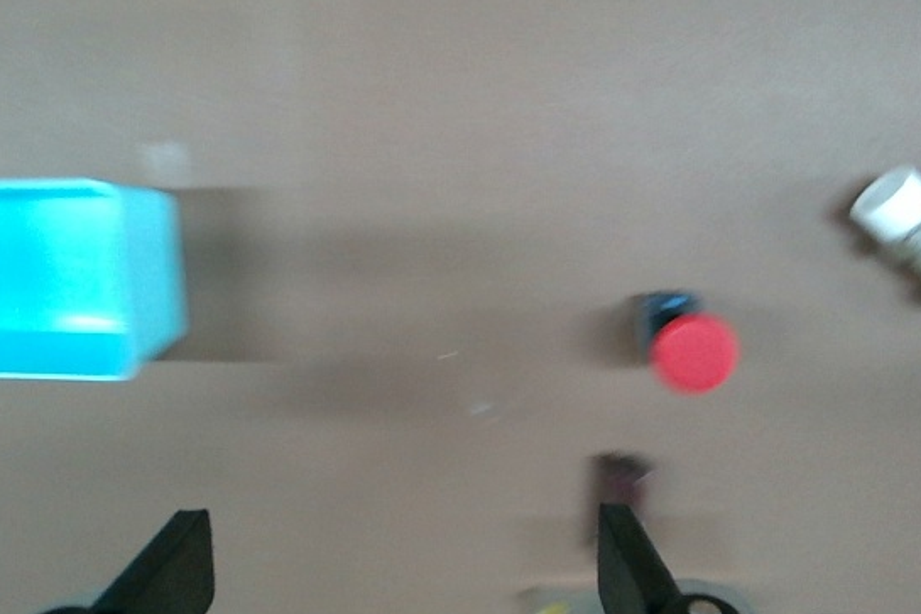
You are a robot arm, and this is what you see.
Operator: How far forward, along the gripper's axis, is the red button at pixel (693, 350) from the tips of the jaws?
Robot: About 0.152 meters.
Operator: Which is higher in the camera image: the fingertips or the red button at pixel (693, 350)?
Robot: The red button at pixel (693, 350).
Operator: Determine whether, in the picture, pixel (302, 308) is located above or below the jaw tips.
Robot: Above.
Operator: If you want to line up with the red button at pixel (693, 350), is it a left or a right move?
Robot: Right.
